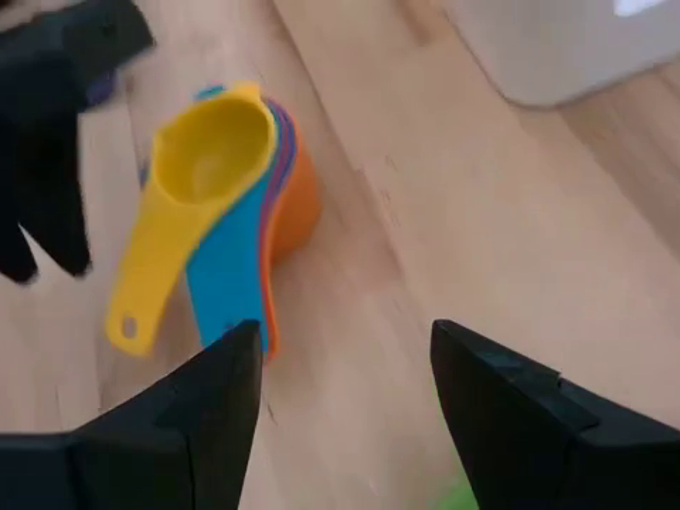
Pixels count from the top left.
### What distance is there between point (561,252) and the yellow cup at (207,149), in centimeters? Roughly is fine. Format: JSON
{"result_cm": 18}

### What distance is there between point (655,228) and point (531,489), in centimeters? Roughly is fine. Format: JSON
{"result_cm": 19}

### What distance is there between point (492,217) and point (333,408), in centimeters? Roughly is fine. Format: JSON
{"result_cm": 12}

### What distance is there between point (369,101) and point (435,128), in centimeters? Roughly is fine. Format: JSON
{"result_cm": 5}

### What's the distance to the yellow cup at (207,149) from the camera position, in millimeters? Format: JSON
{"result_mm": 235}

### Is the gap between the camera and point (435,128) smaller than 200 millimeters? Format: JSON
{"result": false}

